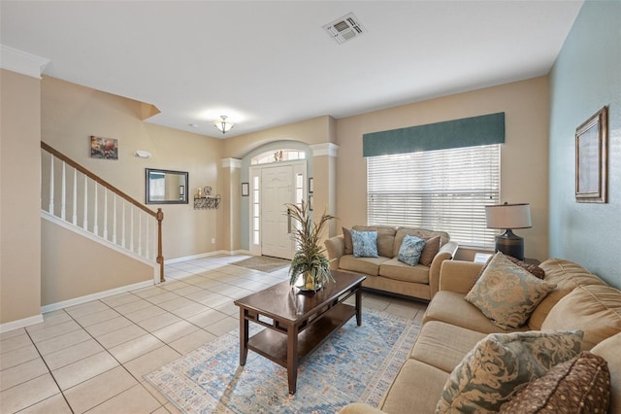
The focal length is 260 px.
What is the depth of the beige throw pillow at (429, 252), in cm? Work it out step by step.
Endpoints: (435, 236), (425, 266)
Physical size ≈ 40.4 cm
Size in the image = √((435 - 425)² + (266 - 236)²) = 32 px
Depth = focal length · physical size / size in the image = 260 · 40.4 / 32 = 328.2 cm
